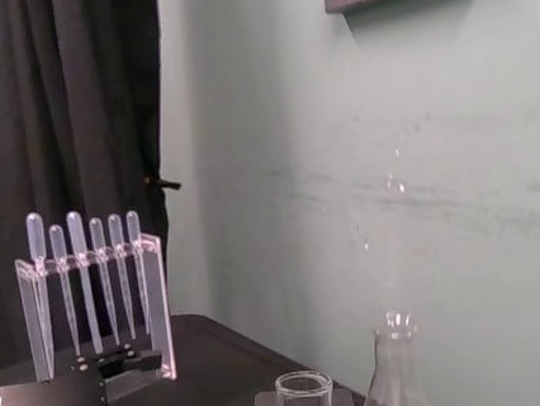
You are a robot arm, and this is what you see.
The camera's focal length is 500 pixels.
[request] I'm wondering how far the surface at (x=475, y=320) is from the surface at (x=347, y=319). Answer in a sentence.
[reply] My estimate is 28.2 cm.
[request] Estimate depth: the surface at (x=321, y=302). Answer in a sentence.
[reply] The surface at (x=321, y=302) sits about 101.9 cm away.
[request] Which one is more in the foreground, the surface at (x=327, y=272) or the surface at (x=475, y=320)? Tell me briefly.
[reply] Going with the surface at (x=475, y=320).
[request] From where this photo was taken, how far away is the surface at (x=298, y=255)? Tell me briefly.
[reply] Depth: 105.6 cm.
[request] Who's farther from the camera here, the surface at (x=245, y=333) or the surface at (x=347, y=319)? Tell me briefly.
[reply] Looks like the surface at (x=245, y=333).
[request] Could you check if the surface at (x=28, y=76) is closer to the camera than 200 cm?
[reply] yep
